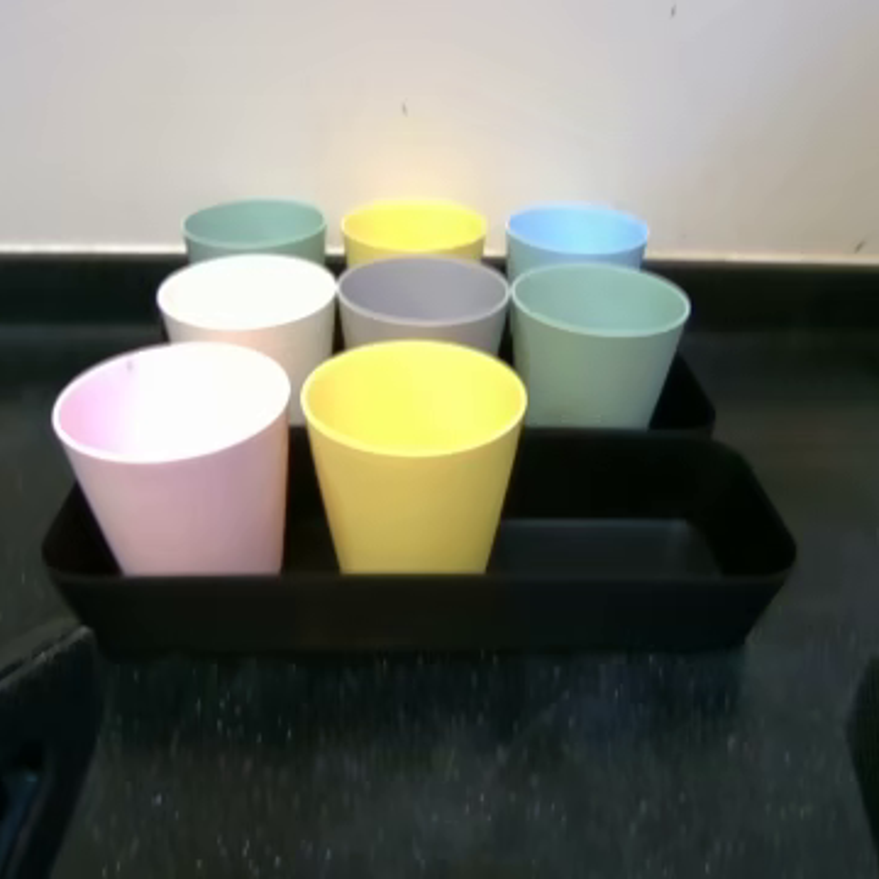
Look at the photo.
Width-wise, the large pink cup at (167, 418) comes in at 66 millimetres.
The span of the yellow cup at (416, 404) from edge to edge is 63 millimetres.
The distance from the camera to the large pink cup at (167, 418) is 280 millimetres.
